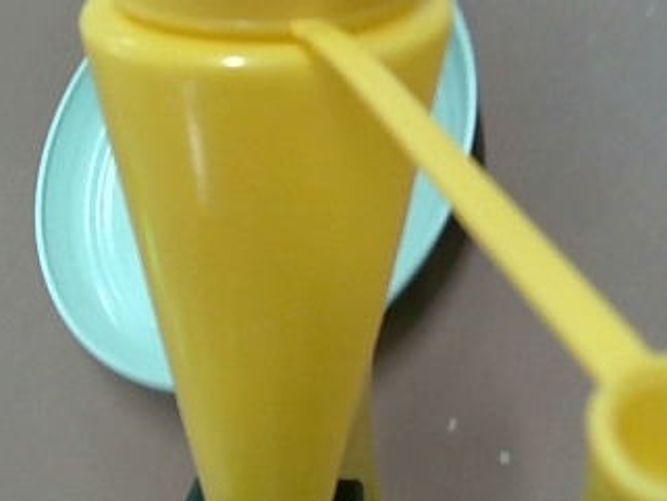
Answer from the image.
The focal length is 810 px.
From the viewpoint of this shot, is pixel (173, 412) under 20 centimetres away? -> No.
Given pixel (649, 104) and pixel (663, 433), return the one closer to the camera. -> Pixel (663, 433).
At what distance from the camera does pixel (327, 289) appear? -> 9.3 centimetres.
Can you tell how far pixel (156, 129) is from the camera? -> 8.1 centimetres.
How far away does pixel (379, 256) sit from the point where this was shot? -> 9.6 centimetres.
